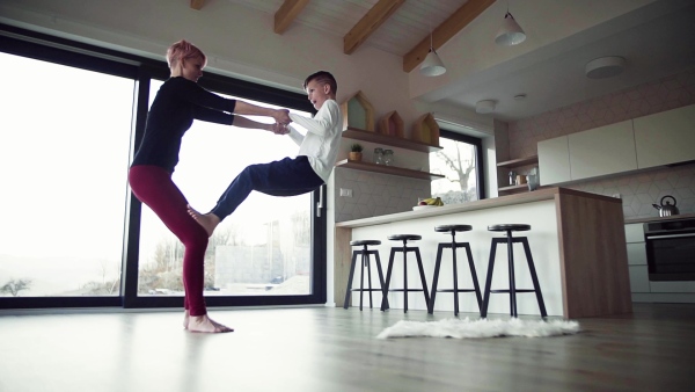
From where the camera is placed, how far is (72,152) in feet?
13.9

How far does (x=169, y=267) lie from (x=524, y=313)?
9.84 feet

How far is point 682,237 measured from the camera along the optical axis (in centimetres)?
535

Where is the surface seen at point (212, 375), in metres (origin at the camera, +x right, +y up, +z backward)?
(-0.34, -0.45, -1.29)

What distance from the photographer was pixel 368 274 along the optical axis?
15.6 ft

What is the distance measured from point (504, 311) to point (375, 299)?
5.12ft

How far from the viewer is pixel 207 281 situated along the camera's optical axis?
4.73 meters

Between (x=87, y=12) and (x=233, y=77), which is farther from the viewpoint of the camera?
(x=233, y=77)

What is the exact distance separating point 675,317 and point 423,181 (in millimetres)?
3486

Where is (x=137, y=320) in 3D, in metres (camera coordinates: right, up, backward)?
(-1.36, -0.80, -3.29)

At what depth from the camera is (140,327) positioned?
2775mm

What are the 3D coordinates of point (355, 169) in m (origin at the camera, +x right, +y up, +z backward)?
(0.09, 0.29, -5.75)

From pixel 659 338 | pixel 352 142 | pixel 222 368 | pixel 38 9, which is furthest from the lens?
pixel 352 142

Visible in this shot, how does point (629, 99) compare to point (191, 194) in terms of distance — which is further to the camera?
point (629, 99)

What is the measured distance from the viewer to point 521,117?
762 cm

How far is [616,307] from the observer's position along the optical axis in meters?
3.69

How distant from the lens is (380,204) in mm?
5922

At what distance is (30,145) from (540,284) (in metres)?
4.10

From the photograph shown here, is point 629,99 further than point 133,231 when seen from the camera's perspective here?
Yes

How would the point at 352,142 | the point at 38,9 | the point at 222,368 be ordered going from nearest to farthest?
the point at 222,368 < the point at 38,9 < the point at 352,142

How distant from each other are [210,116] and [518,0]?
3.93 metres

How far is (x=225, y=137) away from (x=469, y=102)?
11.2ft

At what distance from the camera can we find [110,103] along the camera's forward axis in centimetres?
450
